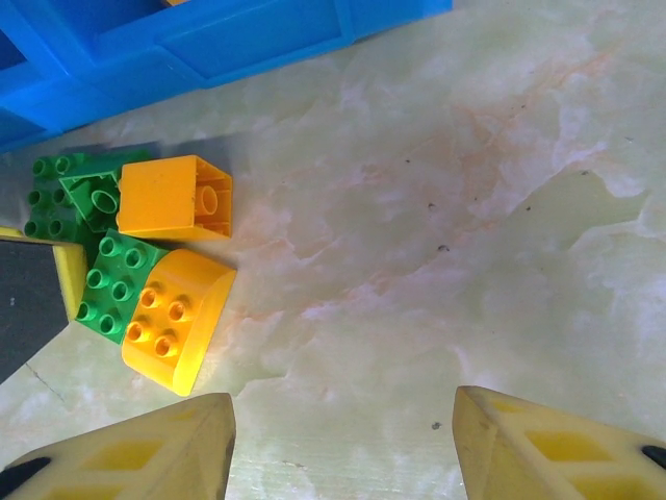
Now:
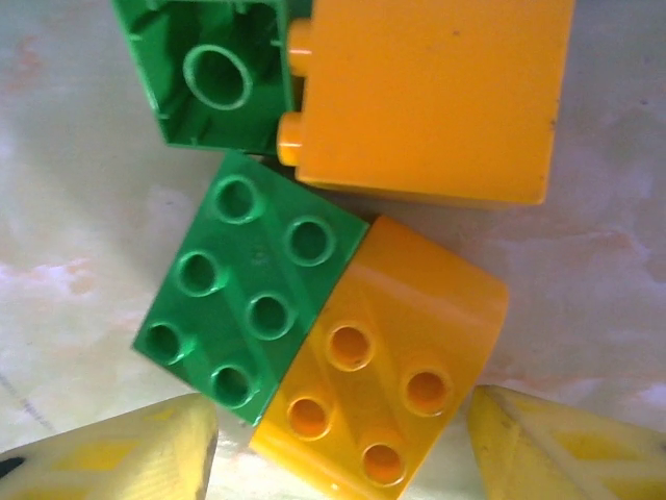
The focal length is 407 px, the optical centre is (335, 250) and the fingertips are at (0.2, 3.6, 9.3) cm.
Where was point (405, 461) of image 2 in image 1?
[175, 345]
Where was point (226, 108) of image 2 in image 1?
[111, 212]
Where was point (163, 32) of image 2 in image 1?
[87, 187]
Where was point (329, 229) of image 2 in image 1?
[141, 252]
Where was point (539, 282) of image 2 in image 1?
[253, 268]
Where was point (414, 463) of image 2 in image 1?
[181, 345]
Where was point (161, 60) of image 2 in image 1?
[85, 198]
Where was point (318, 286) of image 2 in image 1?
[140, 277]
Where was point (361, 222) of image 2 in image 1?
[156, 249]
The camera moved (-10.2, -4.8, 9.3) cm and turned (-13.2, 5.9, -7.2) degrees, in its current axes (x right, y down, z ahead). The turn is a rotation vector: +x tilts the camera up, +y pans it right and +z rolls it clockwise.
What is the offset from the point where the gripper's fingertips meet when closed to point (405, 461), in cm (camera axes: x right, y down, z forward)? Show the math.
Same point in image 1: (175, 345)
Lens distortion: small
With the camera's turn undone = (175, 345) rotated by (13.2, -5.9, 7.2) degrees = (123, 228)
Disparity in x = 123 − 405 = -282 px
Pixels from centre = 123 − 335 = -212 px
Depth = (focal length × move right − pixels from centre × move ahead) / disparity = (407 × (-10.2) − (-212) × 9.3) / (-282) = (-4151.4 − (-1971.6)) / (-282) = -2179.8 / (-282) = 7.7 cm
Right of the camera = (x − centre x) × depth / focal length = (405 − 335) × 7.7 / 407 = 1.3 cm
Down from the camera = (y − centre y) × depth / focal length = (461 − 250) × 7.7 / 407 = 4.0 cm
From the fingertips = (right, down, depth) − fingertips = (1.3, 4.0, 7.7) − (0.2, 3.6, 9.3) = (1.1, 0.4, -1.6) cm
If I closed now, would that point be between the fingertips? yes
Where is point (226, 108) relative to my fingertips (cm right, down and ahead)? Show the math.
Same point in image 1: (111, 212)
Lens distortion: small
With the camera's turn undone = (111, 212) rotated by (13.2, -5.9, 7.2) degrees = (51, 72)
Disparity in x = 51 − 226 = -175 px
Pixels from centre = 51 − 335 = -284 px
Depth = (focal length × move right − pixels from centre × move ahead) / disparity = (407 × (-10.2) − (-284) × 9.3) / (-175) = (-4151.4 − (-2641.2)) / (-175) = -1510.2 / (-175) = 8.6 cm
Right of the camera = (x − centre x) × depth / focal length = (226 − 335) × 8.6 / 407 = -2.3 cm
Down from the camera = (y − centre y) × depth / focal length = (108 − 250) × 8.6 / 407 = -3.0 cm
From the fingertips = (right, down, depth) − fingertips = (-2.3, -3.0, 8.6) − (0.2, 3.6, 9.3) = (-2.5, -6.6, -0.7) cm
If I closed now, would that point be between the fingertips? no
